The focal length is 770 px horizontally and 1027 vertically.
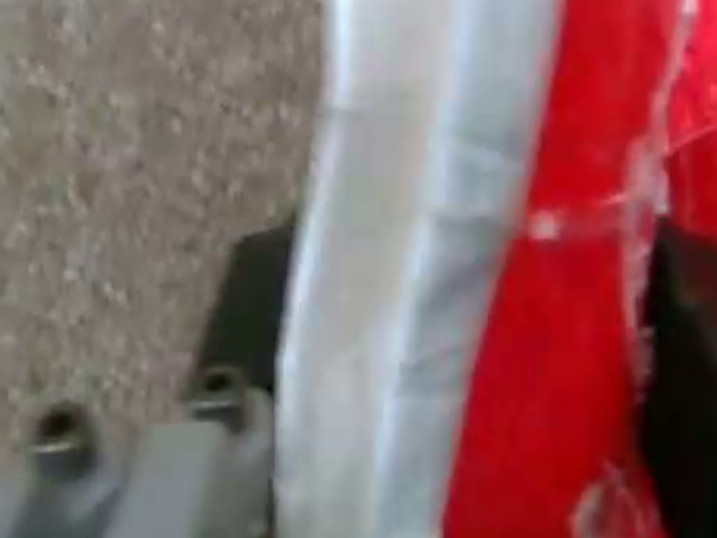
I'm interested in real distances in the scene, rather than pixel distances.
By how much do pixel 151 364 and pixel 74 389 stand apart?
1.4 centimetres

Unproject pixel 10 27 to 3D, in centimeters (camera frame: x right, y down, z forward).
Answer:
(-6.0, -3.1, 13.4)

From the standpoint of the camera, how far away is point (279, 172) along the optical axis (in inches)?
5.26

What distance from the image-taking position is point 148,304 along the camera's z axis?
0.428 ft

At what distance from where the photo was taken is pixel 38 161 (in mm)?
132

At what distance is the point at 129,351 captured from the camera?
0.130 metres

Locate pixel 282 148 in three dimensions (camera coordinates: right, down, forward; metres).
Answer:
(-0.013, -0.016, 0.134)

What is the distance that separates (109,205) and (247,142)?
0.080 ft

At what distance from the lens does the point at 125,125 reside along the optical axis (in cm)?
13.3

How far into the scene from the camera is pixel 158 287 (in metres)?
0.131

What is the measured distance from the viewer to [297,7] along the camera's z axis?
0.446 ft

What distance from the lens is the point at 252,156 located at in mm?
133

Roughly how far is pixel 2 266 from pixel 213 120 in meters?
0.039

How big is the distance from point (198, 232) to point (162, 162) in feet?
0.036

